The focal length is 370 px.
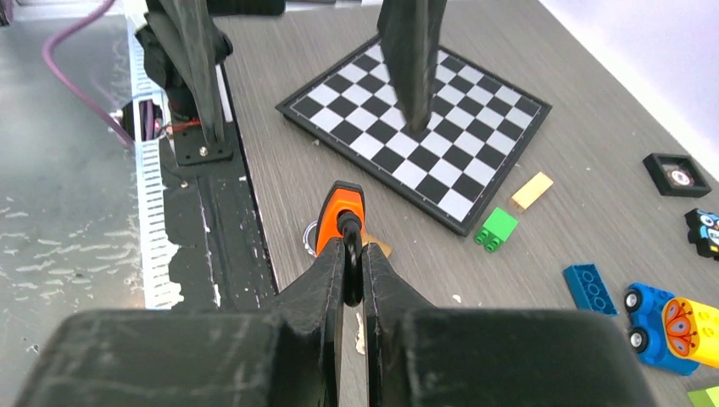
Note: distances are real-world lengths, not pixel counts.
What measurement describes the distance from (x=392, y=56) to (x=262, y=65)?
0.477 metres

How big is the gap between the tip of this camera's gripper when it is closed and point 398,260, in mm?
296

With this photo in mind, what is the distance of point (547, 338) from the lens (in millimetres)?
33

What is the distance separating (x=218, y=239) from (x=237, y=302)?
0.079 metres

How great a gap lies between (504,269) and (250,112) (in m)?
0.407

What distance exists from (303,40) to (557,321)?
68.3cm

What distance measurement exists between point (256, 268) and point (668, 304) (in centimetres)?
45.6

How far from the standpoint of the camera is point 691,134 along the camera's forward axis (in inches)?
24.38

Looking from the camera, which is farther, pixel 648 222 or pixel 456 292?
pixel 648 222

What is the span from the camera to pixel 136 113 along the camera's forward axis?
1.649 ft

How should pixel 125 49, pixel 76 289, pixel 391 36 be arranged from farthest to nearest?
pixel 125 49 > pixel 76 289 > pixel 391 36

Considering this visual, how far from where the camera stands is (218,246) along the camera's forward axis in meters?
0.416

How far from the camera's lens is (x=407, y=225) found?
46.4cm

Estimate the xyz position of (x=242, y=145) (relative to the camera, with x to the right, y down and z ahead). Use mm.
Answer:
(-163, -82, 502)

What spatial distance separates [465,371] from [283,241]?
1.358ft

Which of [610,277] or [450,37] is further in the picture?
[450,37]

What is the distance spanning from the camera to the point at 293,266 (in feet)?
1.367

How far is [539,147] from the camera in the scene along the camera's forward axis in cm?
57.1

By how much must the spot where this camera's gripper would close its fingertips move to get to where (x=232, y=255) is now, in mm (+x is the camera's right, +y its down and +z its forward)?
(-142, 40, 262)

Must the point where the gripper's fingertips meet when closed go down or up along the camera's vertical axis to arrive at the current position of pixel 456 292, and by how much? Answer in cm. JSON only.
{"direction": "down", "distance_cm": 8.5}

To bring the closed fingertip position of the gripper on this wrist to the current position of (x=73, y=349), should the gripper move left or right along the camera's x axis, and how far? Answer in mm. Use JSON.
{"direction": "left", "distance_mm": 23}

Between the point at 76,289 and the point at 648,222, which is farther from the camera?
the point at 648,222

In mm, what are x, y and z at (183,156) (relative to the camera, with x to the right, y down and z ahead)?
(-228, -62, 468)

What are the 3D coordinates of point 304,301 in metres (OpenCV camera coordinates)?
(-0.013, 0.022, 0.082)

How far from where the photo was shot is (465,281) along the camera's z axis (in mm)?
435

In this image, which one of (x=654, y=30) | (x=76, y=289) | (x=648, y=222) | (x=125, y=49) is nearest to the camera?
(x=76, y=289)

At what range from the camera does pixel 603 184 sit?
1.792 feet
